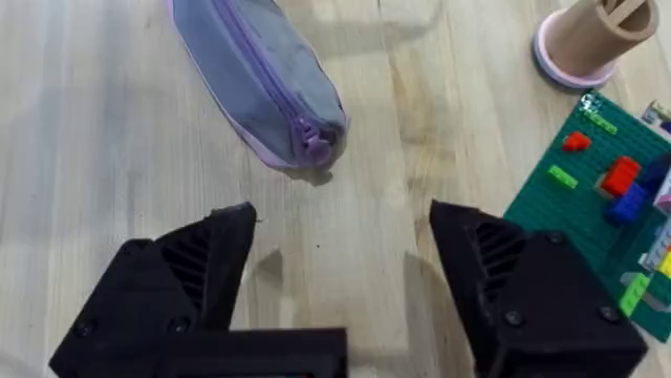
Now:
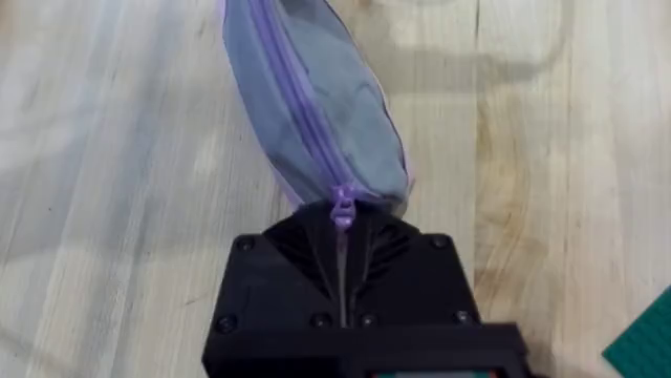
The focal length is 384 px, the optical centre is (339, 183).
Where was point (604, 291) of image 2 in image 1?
[496, 178]
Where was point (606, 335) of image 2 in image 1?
[502, 206]
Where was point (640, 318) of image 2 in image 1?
[520, 191]
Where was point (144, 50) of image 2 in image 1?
[96, 45]
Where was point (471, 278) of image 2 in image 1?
[405, 187]
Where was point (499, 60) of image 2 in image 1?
[399, 25]
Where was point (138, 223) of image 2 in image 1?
[125, 192]
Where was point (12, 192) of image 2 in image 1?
out of view
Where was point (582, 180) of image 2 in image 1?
[470, 104]
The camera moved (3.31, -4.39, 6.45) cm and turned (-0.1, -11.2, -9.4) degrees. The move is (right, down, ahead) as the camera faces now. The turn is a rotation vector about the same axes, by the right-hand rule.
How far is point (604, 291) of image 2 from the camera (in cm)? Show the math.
In image 1: (496, 178)
Lens distortion: small
Without the rotation = (496, 178) rotated by (0.1, 11.2, 9.4) degrees = (591, 212)
Disparity in y = 212 - 291 = -79 px
Pixels from centre = 212 - 183 = 29 px
Depth = (focal length · move down - pixels from centre · move ahead) / disparity = (384 · (-4.39) - 29 · 6.45) / (-79) = (-1685.76 - 187.05) / (-79) = -1872.81 / (-79) = 23.7 cm
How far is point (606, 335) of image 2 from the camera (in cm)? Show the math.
In image 1: (502, 206)
Lens distortion: small
Without the rotation = (502, 206) rotated by (0.1, 11.2, 9.4) degrees = (593, 244)
Disparity in y = 244 - 335 = -91 px
Pixels from centre = 244 - 183 = 61 px
Depth = (focal length · move down - pixels from centre · move ahead) / disparity = (384 · (-4.39) - 61 · 6.45) / (-91) = (-1685.76 - 393.45) / (-91) = -2079.21 / (-91) = 22.8 cm
